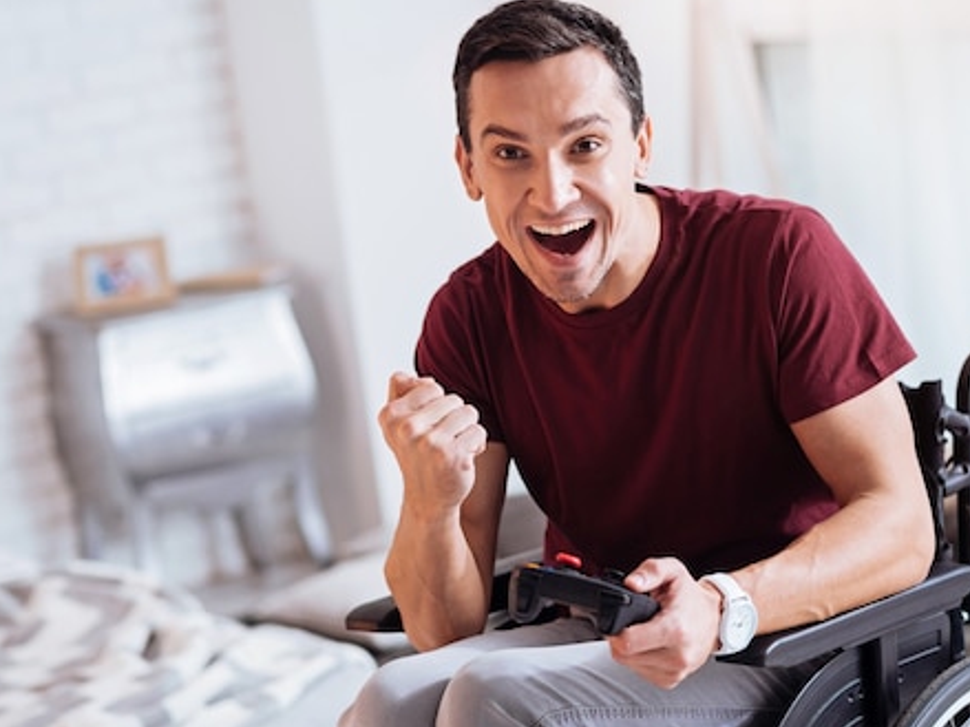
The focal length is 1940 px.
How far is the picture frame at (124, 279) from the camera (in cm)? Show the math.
Edges: (74, 282), (168, 269)
Real span ≈ 22.9 cm
Span in the image = √((168 - 74)² + (282 - 269)²) = 95 px
Depth = focal length · real span / span in the image = 1940 · 22.9 / 95 = 467.6 cm
